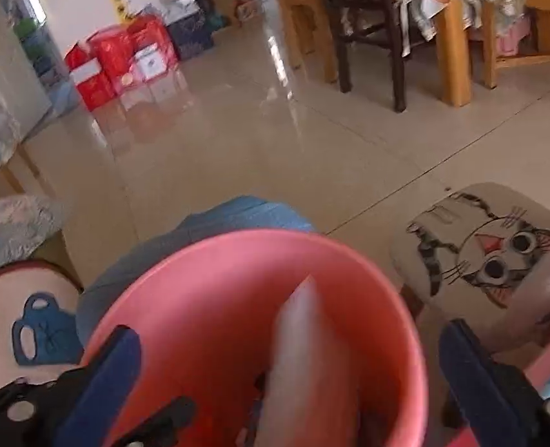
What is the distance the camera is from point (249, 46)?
2493 mm

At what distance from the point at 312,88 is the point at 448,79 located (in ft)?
2.119

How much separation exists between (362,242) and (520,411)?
34.95 inches

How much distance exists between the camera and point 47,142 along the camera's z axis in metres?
2.515

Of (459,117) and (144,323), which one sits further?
(459,117)

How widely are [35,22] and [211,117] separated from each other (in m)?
2.849

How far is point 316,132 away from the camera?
138.5 centimetres

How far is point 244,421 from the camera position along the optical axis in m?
0.348

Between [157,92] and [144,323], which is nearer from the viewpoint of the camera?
[144,323]

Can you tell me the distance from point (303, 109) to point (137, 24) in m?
1.797

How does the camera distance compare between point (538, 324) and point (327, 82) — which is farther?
point (327, 82)

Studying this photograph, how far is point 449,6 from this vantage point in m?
1.006

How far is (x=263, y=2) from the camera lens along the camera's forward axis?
3136mm

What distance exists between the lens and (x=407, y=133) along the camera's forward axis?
1.201 meters

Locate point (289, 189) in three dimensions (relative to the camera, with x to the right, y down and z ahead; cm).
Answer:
(4.4, -10.1, 119.1)

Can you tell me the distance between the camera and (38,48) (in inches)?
125.62

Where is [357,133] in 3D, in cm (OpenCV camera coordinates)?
(27.8, -30.6, 129.6)
